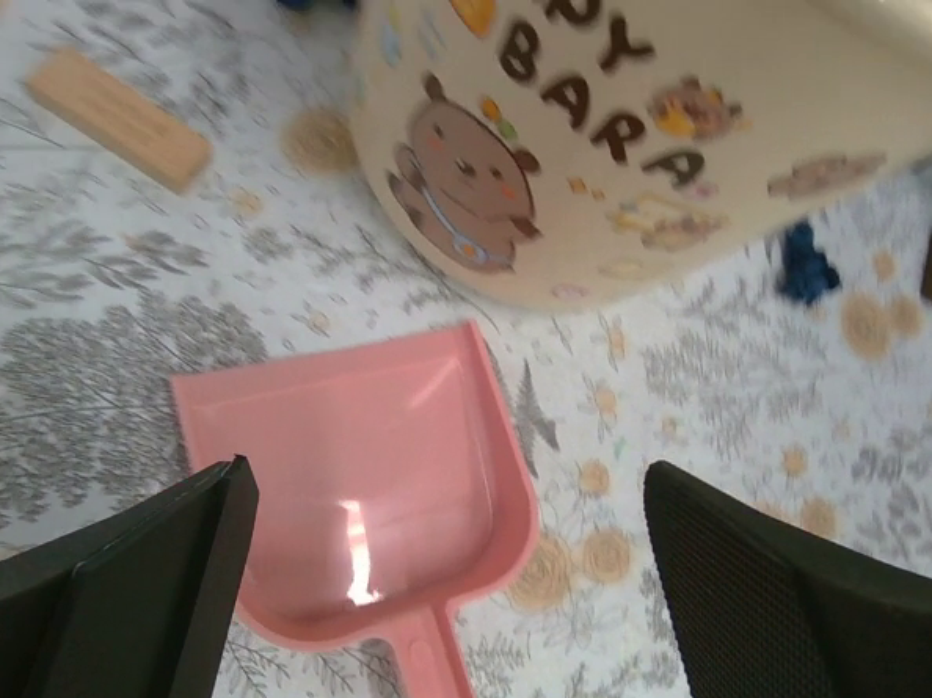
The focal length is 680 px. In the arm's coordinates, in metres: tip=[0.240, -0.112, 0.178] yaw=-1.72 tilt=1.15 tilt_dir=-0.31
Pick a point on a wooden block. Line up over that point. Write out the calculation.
Wooden block: at (76, 90)
Where the gripper would land: (320, 512)
Gap right in the picture ≈ -0.119 m
Gap up in the picture ≈ 0.177 m
Picture right, in the arm's axes = (cos(yaw), sin(yaw)) = (cos(-1.72), sin(-1.72)) = (-0.149, -0.989)
Picture up, in the arm's axes = (-sin(yaw), cos(yaw)) = (0.989, -0.149)
Move = gap right · picture right + gap up · picture up = -0.119 · (-0.149, -0.989) + 0.177 · (0.989, -0.149) = (0.193, 0.091) m
New position = tip + move = (0.240, -0.112) + (0.193, 0.091) = (0.433, -0.021) m
Length of the move = √(0.193² + 0.091²) = 0.213 m
Lined up before moving (within 0.02 m)? 0.213 ≥ 0.02, so no
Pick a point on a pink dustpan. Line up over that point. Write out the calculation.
Pink dustpan: at (366, 427)
Where the gripper would land: (320, 512)
Gap right in the picture ≈ 0.019 m
Gap up in the picture ≈ 0.040 m
Picture right, in the arm's axes = (cos(yaw), sin(yaw)) = (cos(-1.72), sin(-1.72)) = (-0.149, -0.989)
Picture up, in the arm's axes = (-sin(yaw), cos(yaw)) = (0.989, -0.149)
Move = gap right · picture right + gap up · picture up = 0.019 · (-0.149, -0.989) + 0.040 · (0.989, -0.149) = (0.037, -0.025) m
New position = tip + move = (0.240, -0.112) + (0.037, -0.025) = (0.277, -0.137) m
Length of the move = √(0.037² + (-0.025)²) = 0.045 m
Lined up before moving (within 0.02 m)? 0.045 ≥ 0.02, so no
